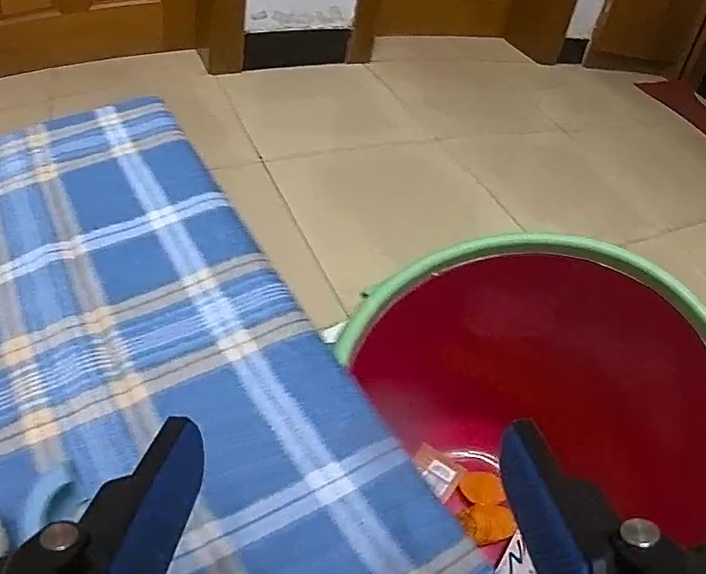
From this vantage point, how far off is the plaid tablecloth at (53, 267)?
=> Roughly 224 mm.
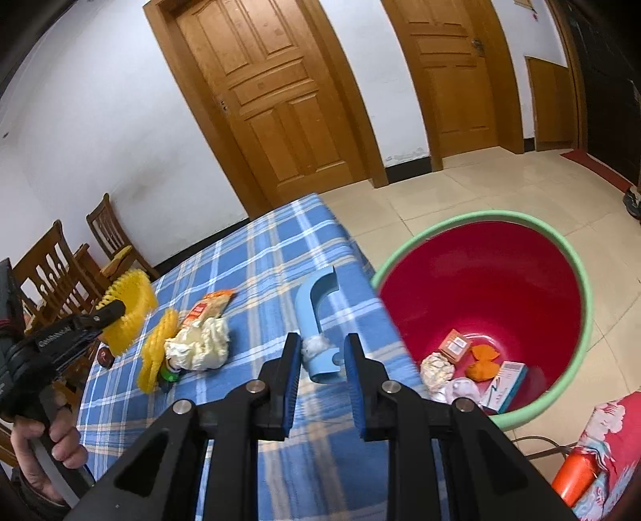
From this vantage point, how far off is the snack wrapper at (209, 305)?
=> Roughly 257 mm.
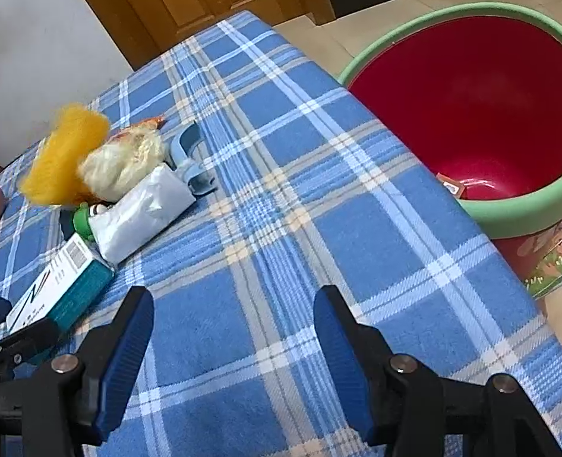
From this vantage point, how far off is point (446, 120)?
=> Roughly 398 mm.
